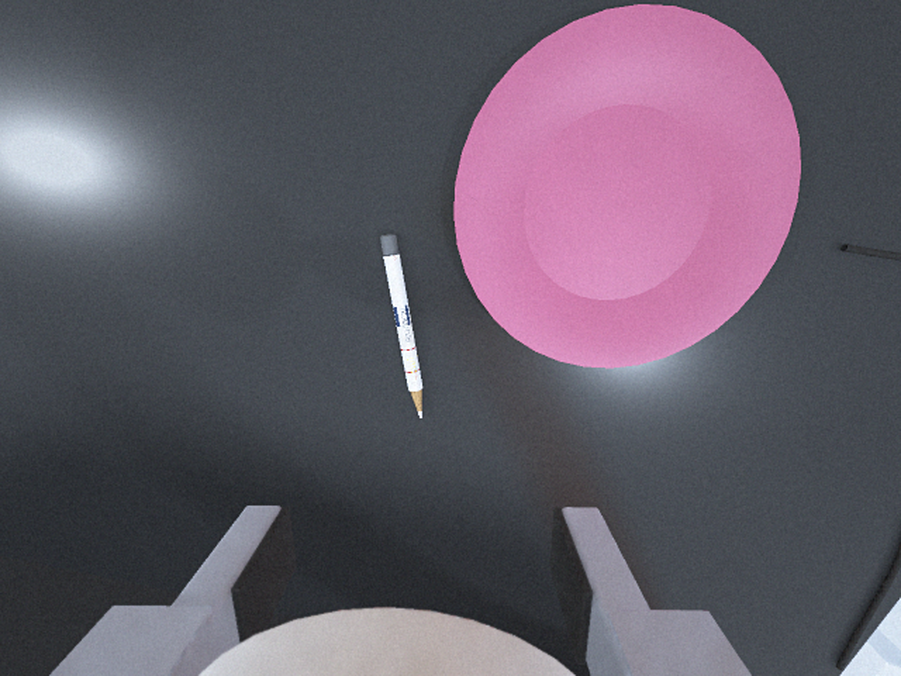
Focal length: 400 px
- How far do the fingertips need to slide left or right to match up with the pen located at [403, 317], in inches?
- left 0.9 inches
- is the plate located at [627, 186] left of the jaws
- no
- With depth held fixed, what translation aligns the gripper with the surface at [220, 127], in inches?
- left 5.0 inches / up 5.8 inches
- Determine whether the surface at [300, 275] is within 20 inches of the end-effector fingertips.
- yes
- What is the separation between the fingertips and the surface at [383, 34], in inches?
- 9.8 inches
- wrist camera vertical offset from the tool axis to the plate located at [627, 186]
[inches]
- up 4.6 inches
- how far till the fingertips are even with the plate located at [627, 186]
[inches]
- 6.0 inches
